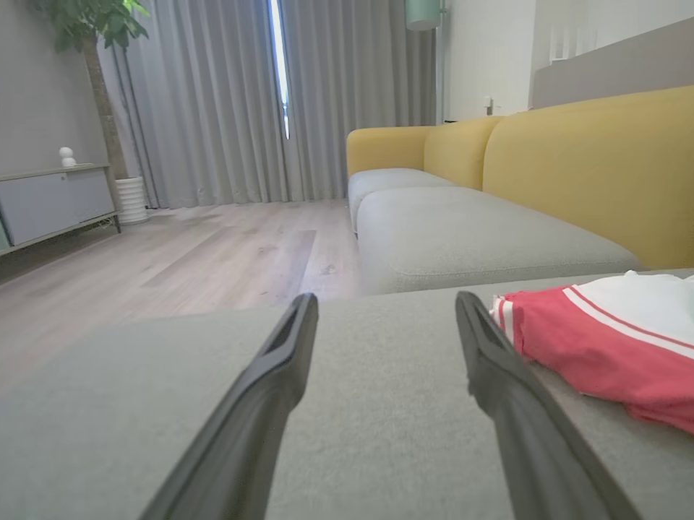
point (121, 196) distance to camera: 2.9 m
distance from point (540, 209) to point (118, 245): 2.5 m
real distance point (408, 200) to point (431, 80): 2.8 m
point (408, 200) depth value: 1.2 m
